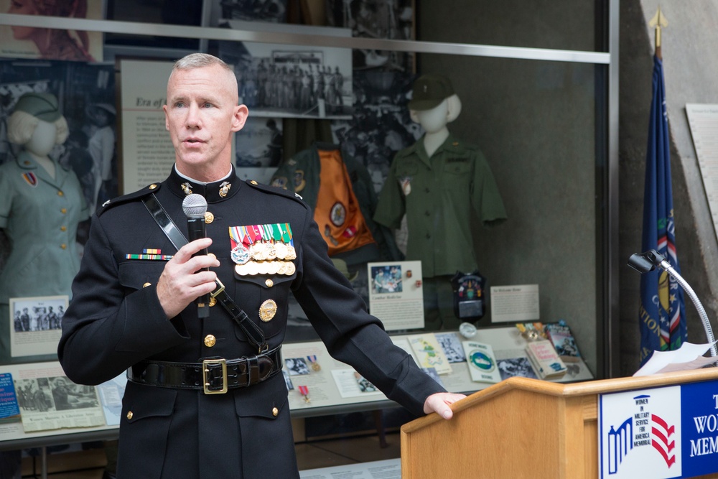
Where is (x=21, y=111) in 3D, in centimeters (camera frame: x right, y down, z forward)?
(-130, -49, 311)

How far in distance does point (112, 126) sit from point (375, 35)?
137cm

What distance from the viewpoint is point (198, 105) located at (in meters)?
1.58

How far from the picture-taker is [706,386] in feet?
4.83

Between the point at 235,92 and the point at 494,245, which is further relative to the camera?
the point at 494,245

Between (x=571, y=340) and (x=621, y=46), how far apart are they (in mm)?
1458

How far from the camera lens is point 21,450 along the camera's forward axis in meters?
3.01

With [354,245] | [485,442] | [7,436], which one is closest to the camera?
[485,442]

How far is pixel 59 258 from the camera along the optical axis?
10.5 ft

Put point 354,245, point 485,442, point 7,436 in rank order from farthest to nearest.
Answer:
1. point 354,245
2. point 7,436
3. point 485,442

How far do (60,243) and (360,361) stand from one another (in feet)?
6.29

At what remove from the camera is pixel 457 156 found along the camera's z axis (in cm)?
378

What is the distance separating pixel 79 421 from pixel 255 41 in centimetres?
164

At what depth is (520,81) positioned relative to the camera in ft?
12.5

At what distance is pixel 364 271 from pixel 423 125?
739 millimetres

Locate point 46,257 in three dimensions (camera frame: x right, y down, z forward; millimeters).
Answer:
(-1227, 70, 3162)

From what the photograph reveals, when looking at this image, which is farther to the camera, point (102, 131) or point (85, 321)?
point (102, 131)

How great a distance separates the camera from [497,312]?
3.83 metres

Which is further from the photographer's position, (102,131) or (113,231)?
(102,131)

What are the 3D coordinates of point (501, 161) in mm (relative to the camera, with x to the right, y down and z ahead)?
(678, -372, 3836)

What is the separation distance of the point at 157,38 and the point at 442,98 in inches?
51.6

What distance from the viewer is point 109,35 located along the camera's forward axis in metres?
3.14

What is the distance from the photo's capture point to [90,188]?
328 centimetres
